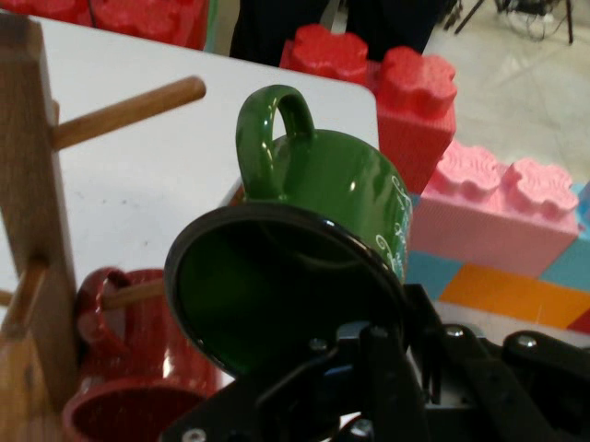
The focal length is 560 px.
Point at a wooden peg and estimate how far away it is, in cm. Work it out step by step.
Location: (185, 91)
Opposite edges: (53, 140), (204, 84)
Size in the image = sqrt((204 - 53)**2 + (140 - 84)**2) = 161 px
True size ~ 6.1 cm
Distance = focal length * true size / size in the image = 560 * 6.1 / 161 = 21.2 cm
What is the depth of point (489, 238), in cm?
104.8
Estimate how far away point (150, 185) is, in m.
0.567
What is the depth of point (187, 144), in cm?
61.7
